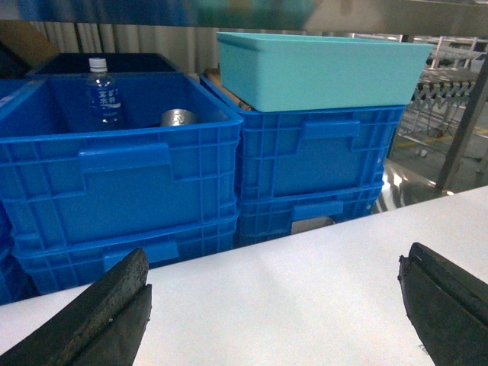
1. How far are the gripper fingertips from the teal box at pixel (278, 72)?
approx. 15.3 in
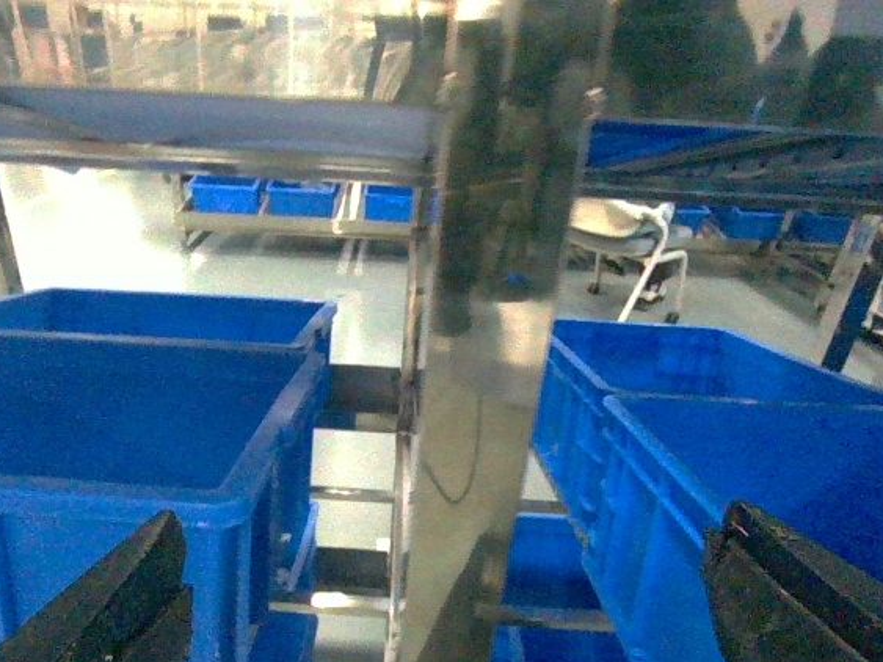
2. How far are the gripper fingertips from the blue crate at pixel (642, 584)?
approx. 16.3 in
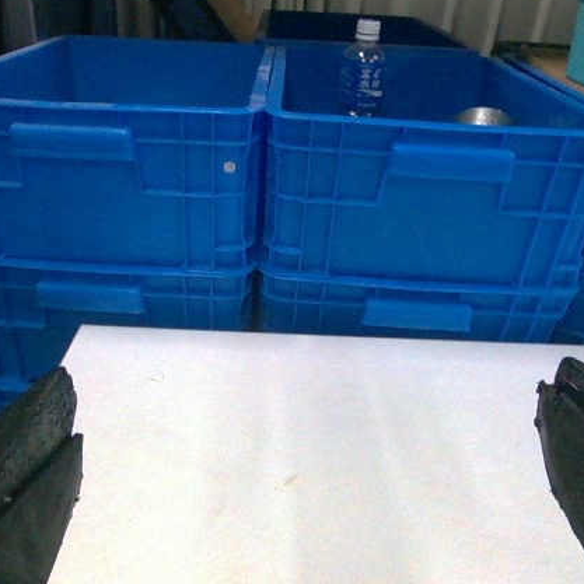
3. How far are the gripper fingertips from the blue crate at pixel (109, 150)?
approx. 16.2 in
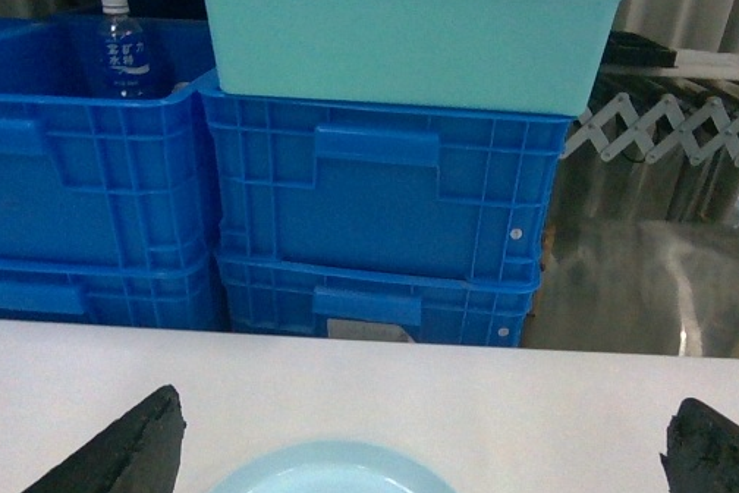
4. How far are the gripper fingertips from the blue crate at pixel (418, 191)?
approx. 17.0 in
